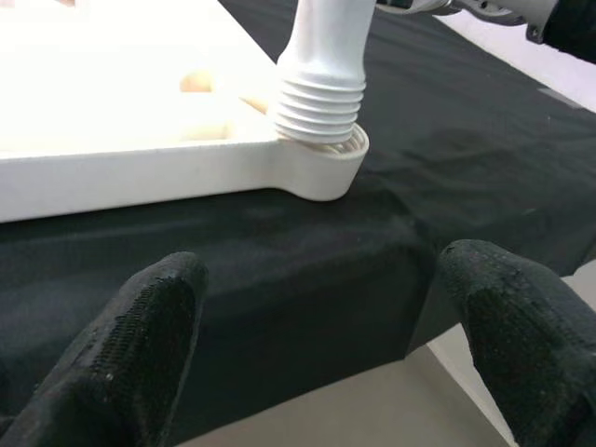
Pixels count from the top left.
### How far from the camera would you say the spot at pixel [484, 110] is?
The spot at pixel [484, 110] sits about 0.419 m away.

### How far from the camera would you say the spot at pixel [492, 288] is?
The spot at pixel [492, 288] sits about 0.077 m away.

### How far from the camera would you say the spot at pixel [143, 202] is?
The spot at pixel [143, 202] sits about 0.185 m away.

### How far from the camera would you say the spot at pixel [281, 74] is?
The spot at pixel [281, 74] sits about 0.194 m away.

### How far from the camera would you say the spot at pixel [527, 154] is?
The spot at pixel [527, 154] sits about 0.354 m away.

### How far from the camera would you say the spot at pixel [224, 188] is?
The spot at pixel [224, 188] sits about 0.204 m away.

